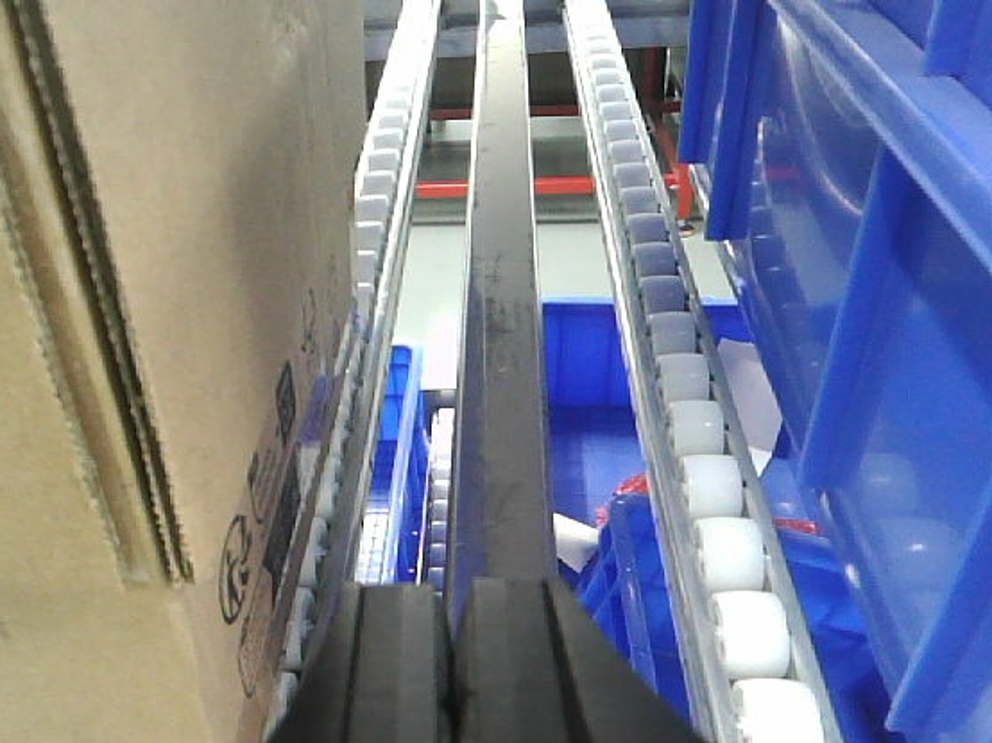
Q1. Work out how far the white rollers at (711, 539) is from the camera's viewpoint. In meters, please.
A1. approximately 0.345 meters

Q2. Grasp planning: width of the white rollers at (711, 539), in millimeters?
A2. approximately 23 millimeters

